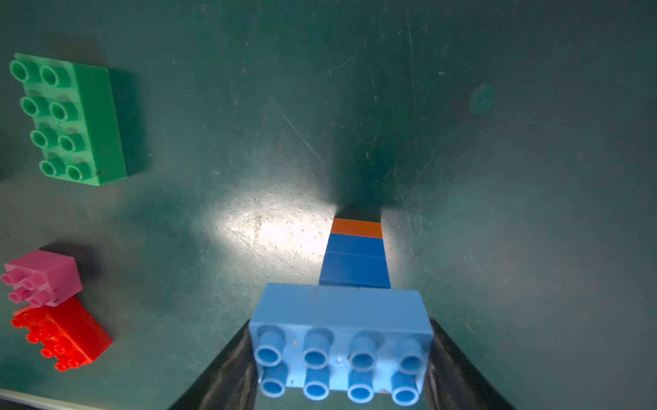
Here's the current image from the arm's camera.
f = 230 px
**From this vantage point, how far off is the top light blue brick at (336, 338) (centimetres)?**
I'd estimate 7.7 centimetres.

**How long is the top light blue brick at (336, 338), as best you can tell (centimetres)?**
6.0 centimetres end to end.

